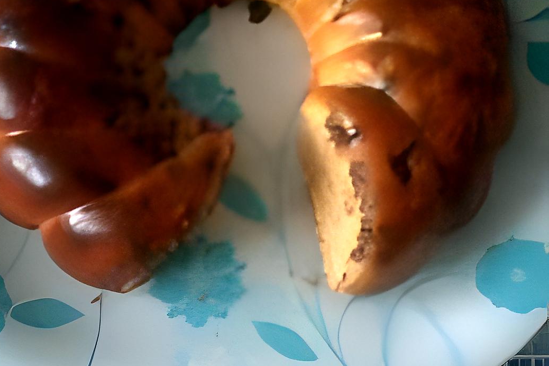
the cut end of cake located at (365, 188) grasp width ... 56 mm
the cut end of cake located at (365, 188) long side ... 90 mm
